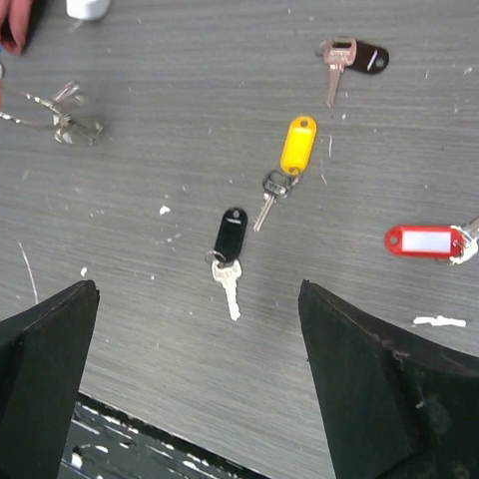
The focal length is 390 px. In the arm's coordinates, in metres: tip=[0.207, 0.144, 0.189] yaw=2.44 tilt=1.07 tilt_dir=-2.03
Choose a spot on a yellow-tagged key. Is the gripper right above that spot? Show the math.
Yellow-tagged key: at (301, 134)
Spot straight below the gripper: (289, 295)
Error right in the image ~ 0.016 m
Error up in the image ~ 0.128 m
Image right, in the arm's axes = (cos(yaw), sin(yaw)) = (cos(2.44), sin(2.44)) = (-0.764, 0.645)
Image up, in the arm's axes = (-sin(yaw), cos(yaw)) = (-0.645, -0.764)
Move = error right * image right + error up * image up = 0.016 * (-0.764, 0.645) + 0.128 * (-0.645, -0.764) = (-0.095, -0.087) m
New position = tip + move = (0.207, 0.144) + (-0.095, -0.087) = (0.112, 0.057) m
Distance to move = sqrt((-0.095)**2 + (-0.087)**2) = 0.129 m
Lined up (within 0.02 m)? 0.129 >= 0.02, so no
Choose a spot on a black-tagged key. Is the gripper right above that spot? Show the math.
Black-tagged key: at (231, 237)
Spot straight below the gripper: (289, 295)
Error right in the image ~ -0.046 m
Error up in the image ~ 0.048 m
Image right, in the arm's axes = (cos(yaw), sin(yaw)) = (cos(2.44), sin(2.44)) = (-0.764, 0.645)
Image up, in the arm's axes = (-sin(yaw), cos(yaw)) = (-0.645, -0.764)
Move = error right * image right + error up * image up = -0.046 * (-0.764, 0.645) + 0.048 * (-0.645, -0.764) = (0.004, -0.066) m
New position = tip + move = (0.207, 0.144) + (0.004, -0.066) = (0.211, 0.078) m
Distance to move = sqrt(0.004**2 + (-0.066)**2) = 0.066 m
Lined up (within 0.02 m)? 0.066 >= 0.02, so no
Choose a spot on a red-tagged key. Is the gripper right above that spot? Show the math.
Red-tagged key: at (421, 241)
Spot straight below the gripper: (289, 295)
Error right in the image ~ 0.095 m
Error up in the image ~ 0.036 m
Image right, in the arm's axes = (cos(yaw), sin(yaw)) = (cos(2.44), sin(2.44)) = (-0.764, 0.645)
Image up, in the arm's axes = (-sin(yaw), cos(yaw)) = (-0.645, -0.764)
Move = error right * image right + error up * image up = 0.095 * (-0.764, 0.645) + 0.036 * (-0.645, -0.764) = (-0.096, 0.034) m
New position = tip + move = (0.207, 0.144) + (-0.096, 0.034) = (0.111, 0.178) m
Distance to move = sqrt((-0.096)**2 + 0.034**2) = 0.102 m
Lined up (within 0.02 m)? 0.102 >= 0.02, so no
